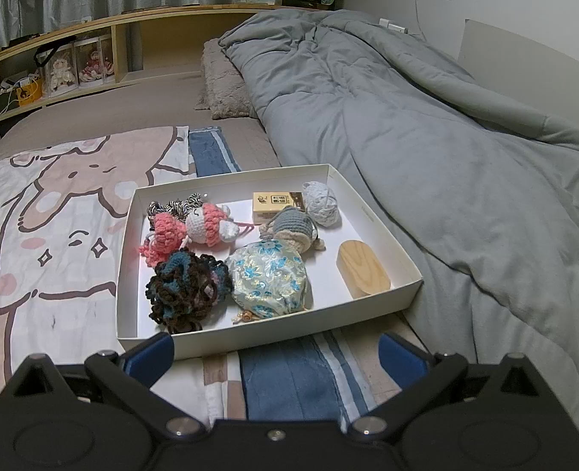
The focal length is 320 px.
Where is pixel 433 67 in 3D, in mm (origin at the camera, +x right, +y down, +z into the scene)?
(344, -404, 627)

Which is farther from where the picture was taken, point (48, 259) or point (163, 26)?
point (163, 26)

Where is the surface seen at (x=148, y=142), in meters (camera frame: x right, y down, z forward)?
(-0.314, -0.212, 0.641)

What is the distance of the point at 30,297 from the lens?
1.019 feet

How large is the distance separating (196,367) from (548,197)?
0.48 metres

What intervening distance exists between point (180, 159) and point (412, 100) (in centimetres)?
49.0

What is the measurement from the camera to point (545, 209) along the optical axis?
0.30m

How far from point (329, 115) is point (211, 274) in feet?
1.37

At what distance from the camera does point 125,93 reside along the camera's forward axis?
0.97 metres

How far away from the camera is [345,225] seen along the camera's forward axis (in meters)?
0.47

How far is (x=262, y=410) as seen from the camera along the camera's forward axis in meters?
0.25

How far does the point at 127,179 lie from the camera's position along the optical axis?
53.9 cm

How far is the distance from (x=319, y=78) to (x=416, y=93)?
236 mm

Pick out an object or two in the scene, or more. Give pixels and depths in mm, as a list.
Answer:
- rumpled grey duvet (443, 139): 432 mm
- floral fabric pouch (268, 284): 326 mm
- grey crochet toy (294, 226): 381 mm
- pillow (221, 83): 854 mm
- oval wooden block (364, 274): 359 mm
- small printed box (272, 207): 443 mm

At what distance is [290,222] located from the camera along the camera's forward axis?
38.4 centimetres

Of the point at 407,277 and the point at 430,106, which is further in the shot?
the point at 430,106

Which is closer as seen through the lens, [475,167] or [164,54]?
[475,167]

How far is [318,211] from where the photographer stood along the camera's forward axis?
43.8 cm
